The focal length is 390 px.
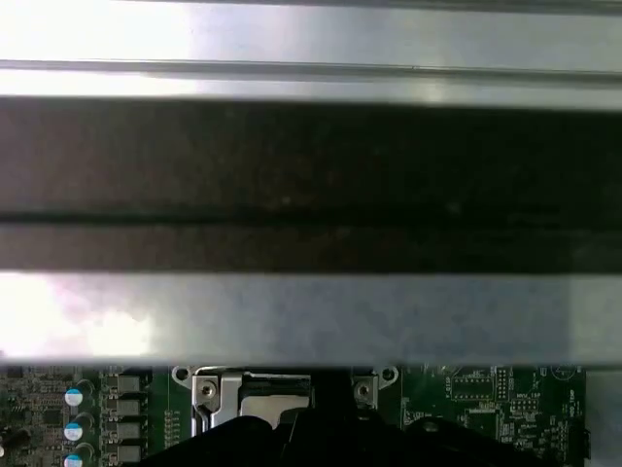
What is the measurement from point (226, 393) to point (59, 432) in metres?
0.079

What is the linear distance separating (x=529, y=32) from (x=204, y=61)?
17.2 cm

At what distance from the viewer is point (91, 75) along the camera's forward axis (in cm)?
19.4

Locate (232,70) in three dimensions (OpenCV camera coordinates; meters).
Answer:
(-0.039, -0.085, 0.197)

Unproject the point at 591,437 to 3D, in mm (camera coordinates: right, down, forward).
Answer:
(146, 103, 197)

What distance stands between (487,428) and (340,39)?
20.6cm

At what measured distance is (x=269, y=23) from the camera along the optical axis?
198 millimetres

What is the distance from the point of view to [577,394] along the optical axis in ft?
0.598

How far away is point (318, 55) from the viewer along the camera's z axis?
0.199 metres

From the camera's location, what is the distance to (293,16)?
0.652 ft

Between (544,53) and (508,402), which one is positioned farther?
(544,53)

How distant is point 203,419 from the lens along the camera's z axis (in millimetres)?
170

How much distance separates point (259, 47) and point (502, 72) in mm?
129

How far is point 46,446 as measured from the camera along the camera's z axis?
172 mm

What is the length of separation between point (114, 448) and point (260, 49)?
0.204 metres

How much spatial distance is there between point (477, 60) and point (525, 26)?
0.032 m

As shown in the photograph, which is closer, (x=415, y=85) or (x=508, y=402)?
(x=508, y=402)

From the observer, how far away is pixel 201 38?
0.646ft

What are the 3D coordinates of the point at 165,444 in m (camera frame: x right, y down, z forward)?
(-0.065, 0.094, 0.173)

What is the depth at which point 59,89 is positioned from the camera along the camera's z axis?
0.194 metres
